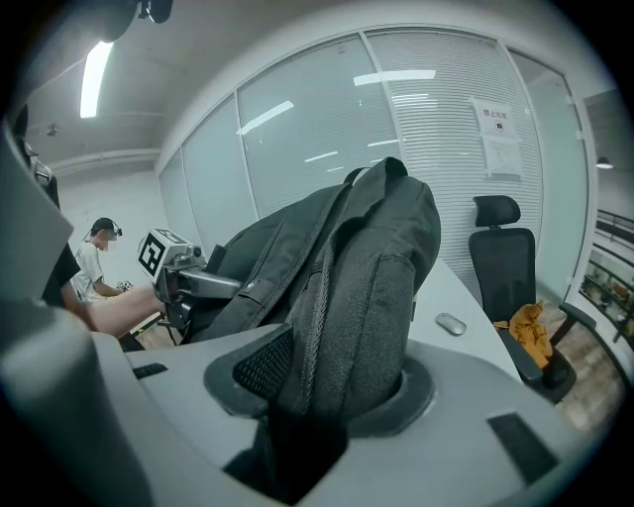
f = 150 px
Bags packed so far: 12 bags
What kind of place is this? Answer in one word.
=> Office
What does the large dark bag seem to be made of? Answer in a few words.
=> Woven fabric
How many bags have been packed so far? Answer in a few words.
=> 12 bags
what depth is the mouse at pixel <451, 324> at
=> 34.5 cm.
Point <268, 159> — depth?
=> 97.3 cm.
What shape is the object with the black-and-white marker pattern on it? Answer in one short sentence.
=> It is shaped like a cube.
